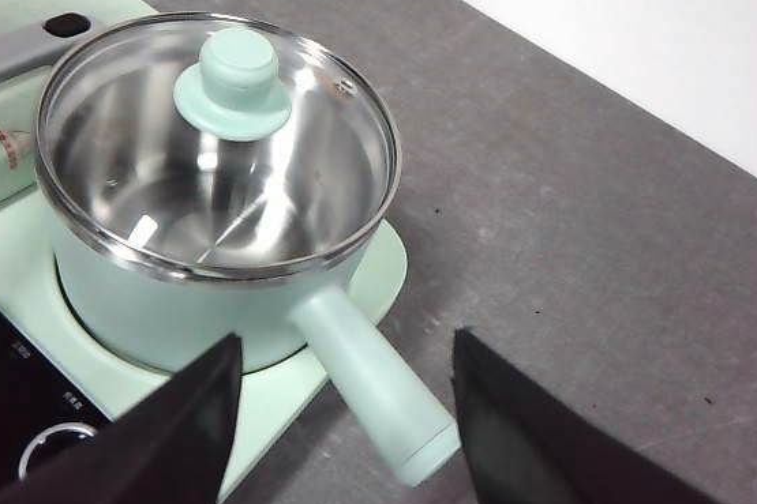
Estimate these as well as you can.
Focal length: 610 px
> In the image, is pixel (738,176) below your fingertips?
no
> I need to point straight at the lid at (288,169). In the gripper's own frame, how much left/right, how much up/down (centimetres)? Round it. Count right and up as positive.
(-3, -2)
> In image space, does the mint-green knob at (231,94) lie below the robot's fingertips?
no
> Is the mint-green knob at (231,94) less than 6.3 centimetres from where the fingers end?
no
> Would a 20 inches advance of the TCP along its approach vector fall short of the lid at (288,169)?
no
